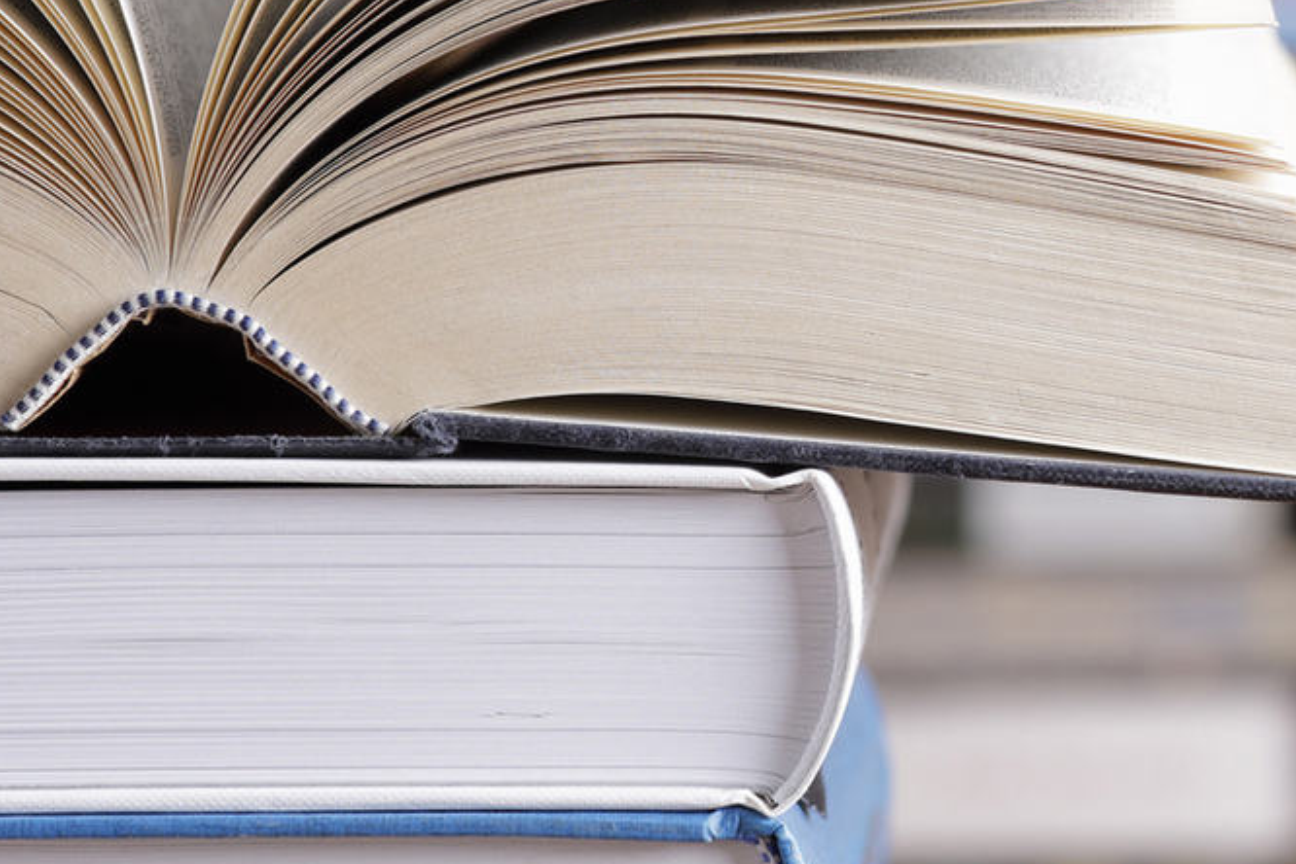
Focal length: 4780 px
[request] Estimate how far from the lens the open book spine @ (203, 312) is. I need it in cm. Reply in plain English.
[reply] It's roughly 68.1 cm from the lens.
